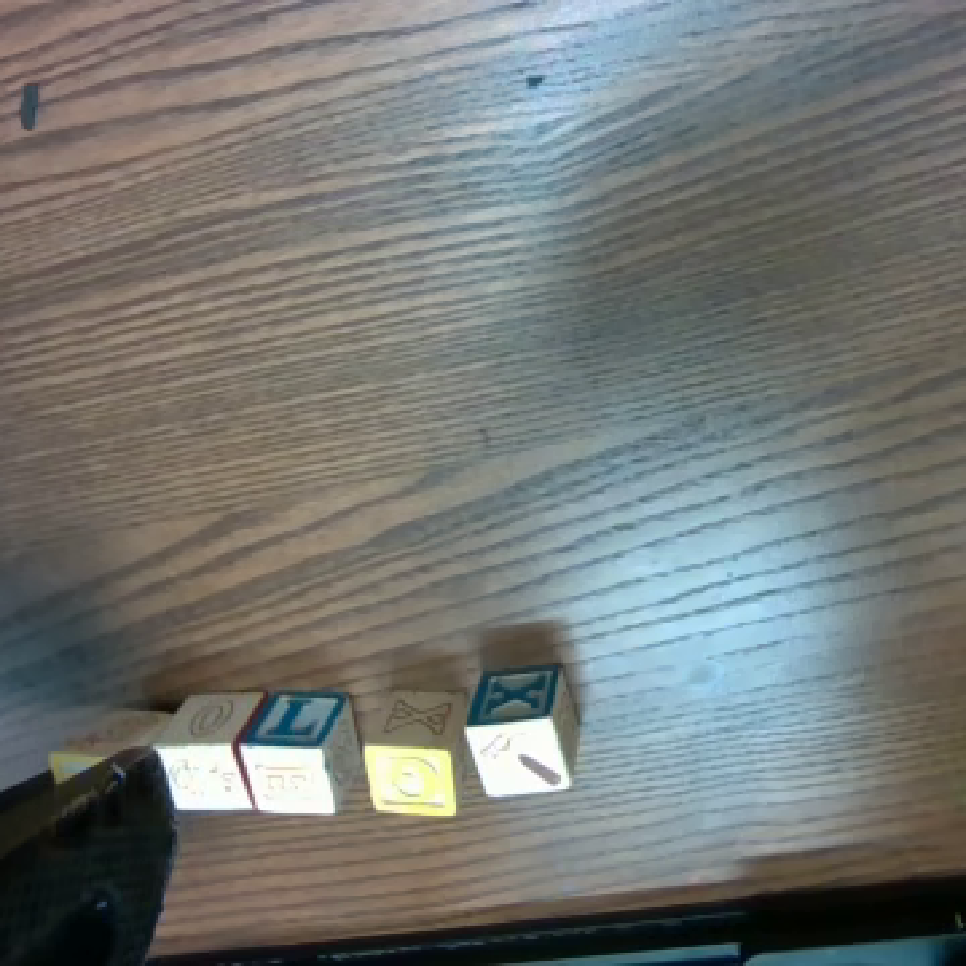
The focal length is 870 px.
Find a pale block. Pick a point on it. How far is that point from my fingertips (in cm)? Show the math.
Where the fingertips would meet: at (586, 799), depth ≈ 9.5 cm
Pale block: at (199, 736), depth ≈ 30.3 cm
Ahead = object depth - fingertip depth = 30.3 - 9.5 = 20.8 cm
Right of the fingertips ≈ -13.5 cm
Down from the fingertips ≈ 5.5 cm
Distance = √(ahead² + right² + down²) = √(20.8² + (-13.5)² + 5.5²) = 25.4 cm
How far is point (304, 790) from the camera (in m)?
0.30
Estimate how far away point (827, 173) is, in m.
0.23
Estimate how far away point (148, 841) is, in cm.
9.0
